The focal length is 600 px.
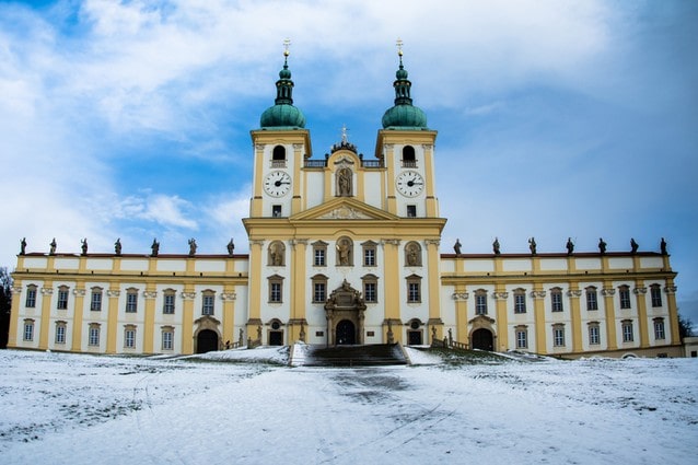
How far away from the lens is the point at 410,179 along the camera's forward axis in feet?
160

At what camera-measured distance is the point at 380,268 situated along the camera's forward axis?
152ft

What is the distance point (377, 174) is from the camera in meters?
49.0

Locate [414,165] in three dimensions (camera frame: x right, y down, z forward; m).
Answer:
(5.37, -5.51, 49.09)

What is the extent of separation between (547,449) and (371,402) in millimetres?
5920

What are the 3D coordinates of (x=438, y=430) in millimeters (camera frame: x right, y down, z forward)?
(1579, 3507, 10539)

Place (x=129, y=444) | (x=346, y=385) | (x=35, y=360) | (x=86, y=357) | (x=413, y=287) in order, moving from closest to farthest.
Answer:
(x=129, y=444)
(x=346, y=385)
(x=35, y=360)
(x=86, y=357)
(x=413, y=287)

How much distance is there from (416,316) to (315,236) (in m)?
9.94

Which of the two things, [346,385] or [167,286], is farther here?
[167,286]

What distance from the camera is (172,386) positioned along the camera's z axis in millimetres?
17203

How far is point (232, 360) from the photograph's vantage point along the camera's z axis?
33250 millimetres

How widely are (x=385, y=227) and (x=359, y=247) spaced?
263 cm

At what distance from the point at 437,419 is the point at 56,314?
4476 cm

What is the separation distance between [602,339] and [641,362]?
73.0 ft

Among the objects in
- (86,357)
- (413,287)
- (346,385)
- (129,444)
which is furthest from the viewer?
(413,287)

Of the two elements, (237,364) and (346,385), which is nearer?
(346,385)

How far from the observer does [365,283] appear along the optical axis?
46000 millimetres

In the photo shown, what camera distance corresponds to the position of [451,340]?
4388 cm

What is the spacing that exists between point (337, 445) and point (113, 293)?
143ft

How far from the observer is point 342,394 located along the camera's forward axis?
15945 mm

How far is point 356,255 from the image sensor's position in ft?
152

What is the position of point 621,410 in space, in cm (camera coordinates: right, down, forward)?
(550, 360, 1200)

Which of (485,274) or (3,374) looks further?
(485,274)
